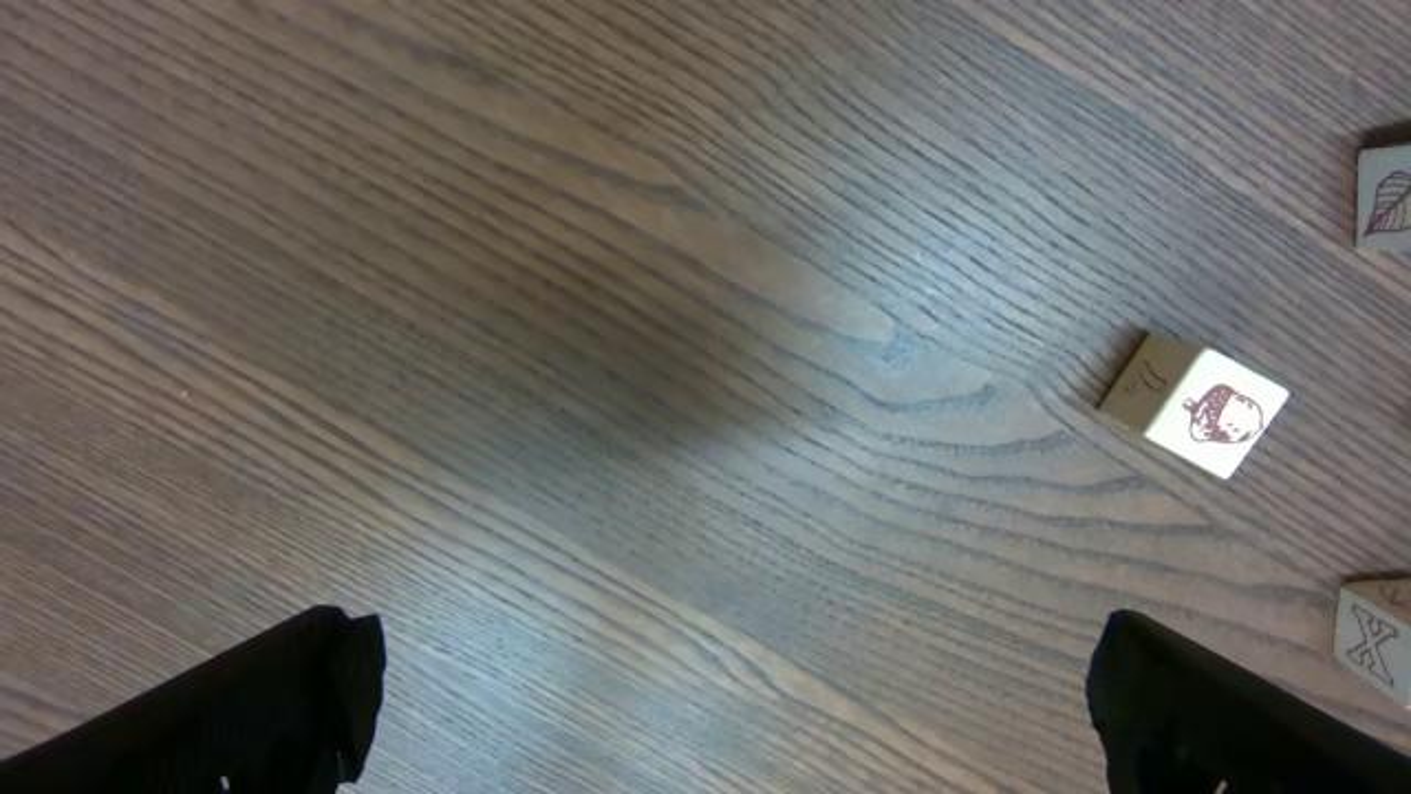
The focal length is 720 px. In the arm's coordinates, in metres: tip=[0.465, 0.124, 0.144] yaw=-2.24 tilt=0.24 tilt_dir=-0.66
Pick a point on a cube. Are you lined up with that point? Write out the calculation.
Cube: at (1187, 398)
Going straight down, the gripper lands at: (708, 406)
Offset right in the picture ≈ 0.139 m
Offset up in the picture ≈ 0.011 m
Picture right, in the arm's axes = (cos(yaw), sin(yaw)) = (cos(-2.24), sin(-2.24)) = (-0.620, -0.784)
Picture up, in the arm's axes = (-sin(yaw), cos(yaw)) = (0.784, -0.620)
Move = offset right × picture right + offset up × picture up = 0.139 × (-0.620, -0.784) + 0.011 × (0.784, -0.620) = (-0.078, -0.116) m
Target = tip + move = (0.465, 0.124) + (-0.078, -0.116) = (0.387, 0.008) m
Distance to move = √((-0.078)² + (-0.116)²) = 0.140 m
Lined up (within 0.02 m)? 0.140 ≥ 0.02, so no
